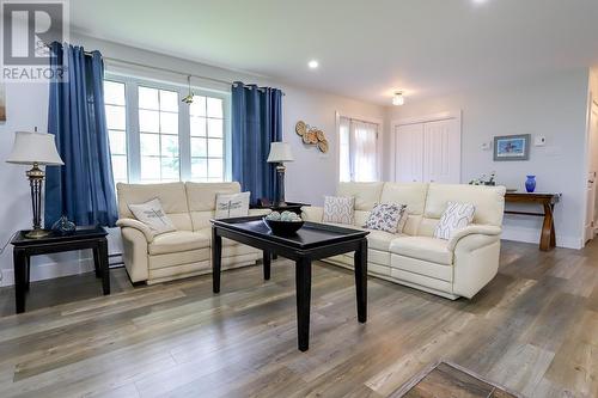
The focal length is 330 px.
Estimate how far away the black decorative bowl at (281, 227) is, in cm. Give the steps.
Edge pixels: (264, 219), (304, 223)
Physical size ≈ 28.5 cm
Size in pixels = √((304 - 264)² + (223 - 219)²) = 40 px
Distance = focal length × physical size / size in pixels = 330 × 28.5 / 40 = 235.1 cm
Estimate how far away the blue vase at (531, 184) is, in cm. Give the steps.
Edge pixels: (530, 174), (530, 192)
Physical size ≈ 25.7 cm
Size in pixels = 192 - 174 = 18 px
Distance = focal length × physical size / size in pixels = 330 × 25.7 / 18 = 471.2 cm
